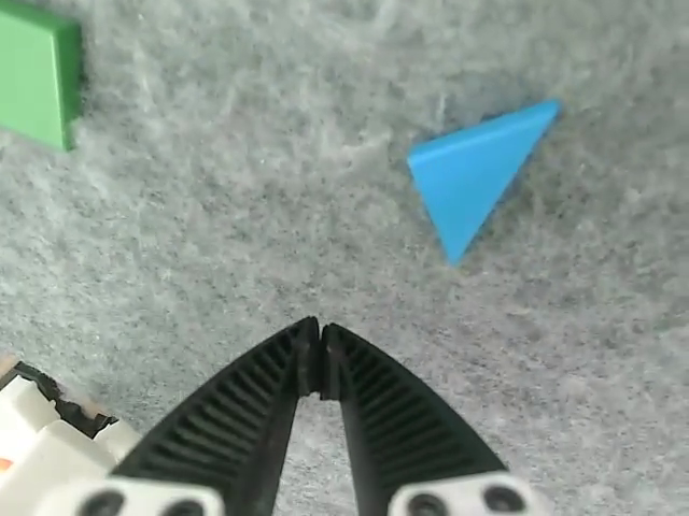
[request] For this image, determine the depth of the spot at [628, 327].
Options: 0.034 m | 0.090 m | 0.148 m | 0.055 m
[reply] 0.148 m
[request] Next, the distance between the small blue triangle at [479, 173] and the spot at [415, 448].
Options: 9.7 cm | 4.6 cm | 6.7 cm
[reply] 6.7 cm
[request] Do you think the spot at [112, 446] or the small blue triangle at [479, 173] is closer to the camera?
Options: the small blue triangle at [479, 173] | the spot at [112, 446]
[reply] the small blue triangle at [479, 173]
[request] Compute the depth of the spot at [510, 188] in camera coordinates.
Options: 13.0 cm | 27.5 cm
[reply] 13.0 cm
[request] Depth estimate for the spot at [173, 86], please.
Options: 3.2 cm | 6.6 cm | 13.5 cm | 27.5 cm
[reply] 13.5 cm
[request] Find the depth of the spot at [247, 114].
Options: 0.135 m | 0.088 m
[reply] 0.135 m
